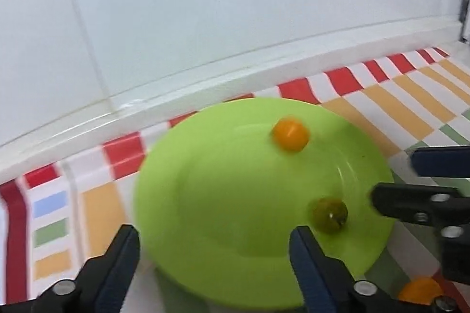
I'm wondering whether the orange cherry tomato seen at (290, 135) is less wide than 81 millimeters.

Yep.

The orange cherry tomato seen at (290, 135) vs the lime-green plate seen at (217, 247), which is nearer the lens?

The lime-green plate.

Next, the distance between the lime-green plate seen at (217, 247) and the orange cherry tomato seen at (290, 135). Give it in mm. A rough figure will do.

119 millimeters.

